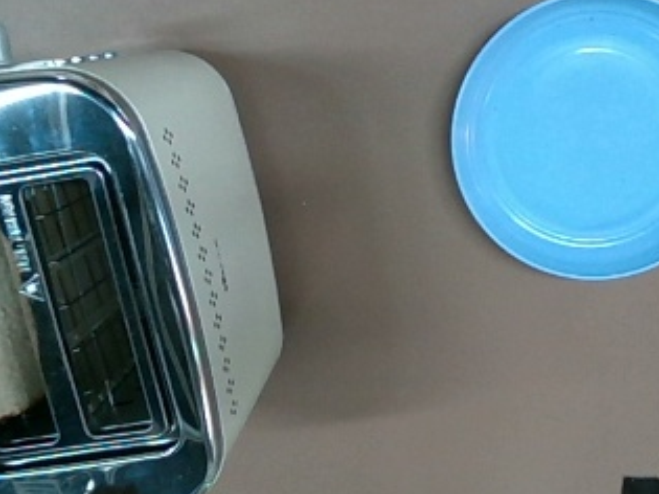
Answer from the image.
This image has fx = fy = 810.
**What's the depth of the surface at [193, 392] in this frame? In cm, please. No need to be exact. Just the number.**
45

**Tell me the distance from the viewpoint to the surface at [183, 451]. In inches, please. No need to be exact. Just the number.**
18

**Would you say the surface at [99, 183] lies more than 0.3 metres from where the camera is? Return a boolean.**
True

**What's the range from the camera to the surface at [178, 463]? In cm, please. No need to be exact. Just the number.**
46

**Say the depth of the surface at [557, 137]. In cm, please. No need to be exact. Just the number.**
54

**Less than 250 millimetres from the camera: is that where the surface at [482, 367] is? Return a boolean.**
False

